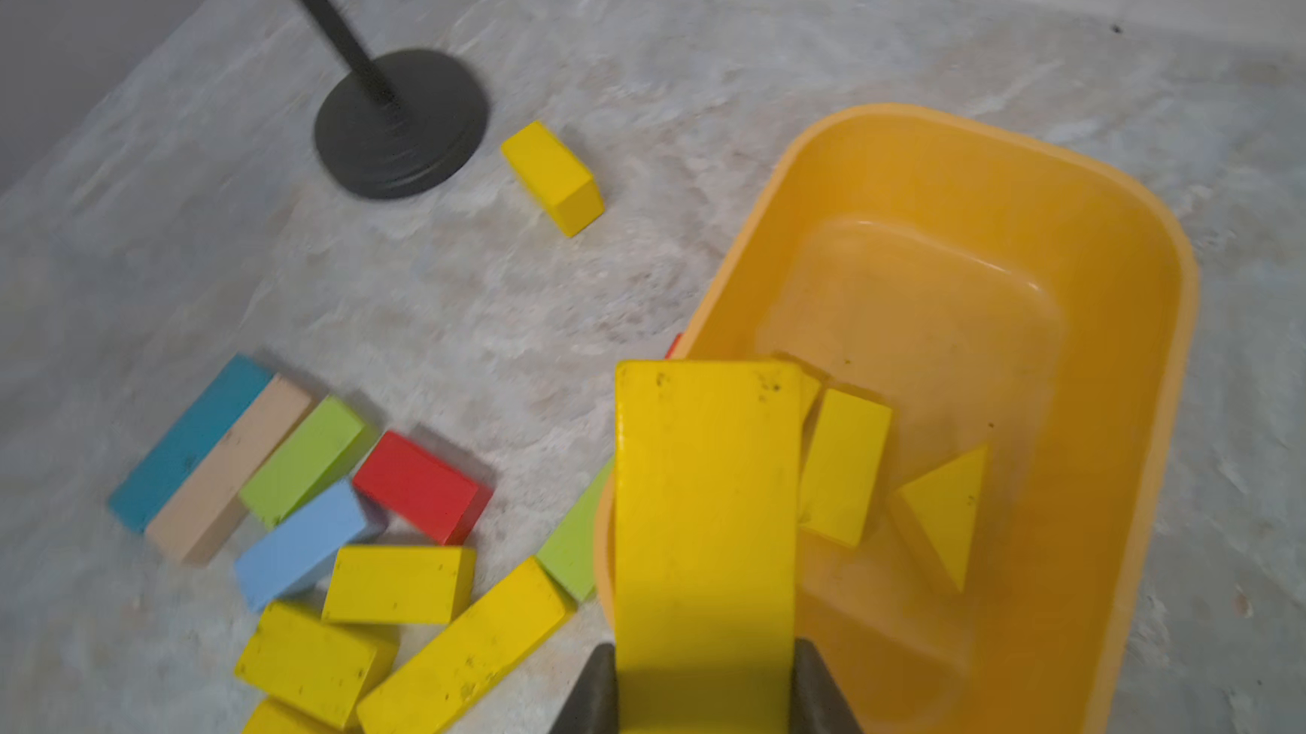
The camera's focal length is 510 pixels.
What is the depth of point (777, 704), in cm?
8.4
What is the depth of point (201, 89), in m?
0.396
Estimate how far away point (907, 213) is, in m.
0.267
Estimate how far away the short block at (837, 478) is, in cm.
21.3
